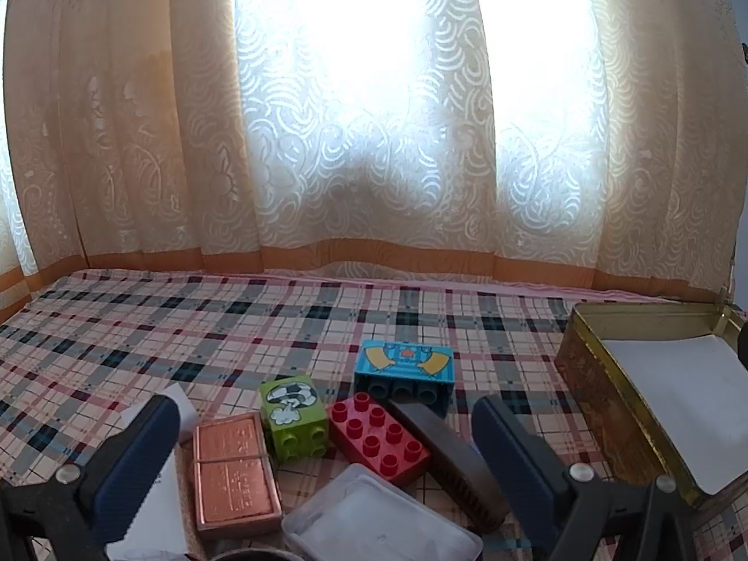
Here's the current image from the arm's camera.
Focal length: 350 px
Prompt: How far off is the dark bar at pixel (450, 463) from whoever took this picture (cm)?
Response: ~15.5 cm

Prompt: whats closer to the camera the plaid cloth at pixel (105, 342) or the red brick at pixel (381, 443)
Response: the red brick

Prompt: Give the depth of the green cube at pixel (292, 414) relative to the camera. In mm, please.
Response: ~181 mm

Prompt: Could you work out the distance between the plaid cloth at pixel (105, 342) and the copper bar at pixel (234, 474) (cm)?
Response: ~22.4 cm

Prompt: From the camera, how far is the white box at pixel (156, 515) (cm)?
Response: ~12.7 cm

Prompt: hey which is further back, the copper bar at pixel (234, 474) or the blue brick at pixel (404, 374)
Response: the blue brick

